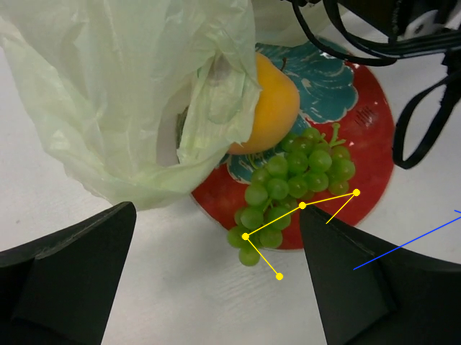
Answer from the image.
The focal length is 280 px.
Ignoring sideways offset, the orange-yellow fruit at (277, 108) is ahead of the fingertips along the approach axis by 9.1 cm.
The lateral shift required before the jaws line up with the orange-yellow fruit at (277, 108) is 4.2 cm right.
